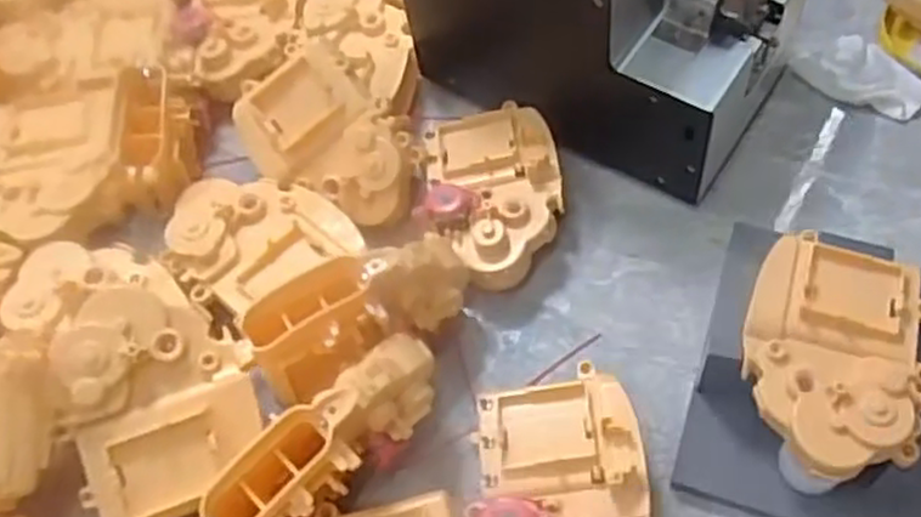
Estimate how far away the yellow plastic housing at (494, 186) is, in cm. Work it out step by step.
Opposite edges: (506, 104), (506, 291)
True size ~ 9.7 cm
Size in pixels = 291 - 104 = 187 px
Focal length ~ 850 px
Depth = focal length * true size / size in pixels = 850 * 9.7 / 187 = 44.1 cm
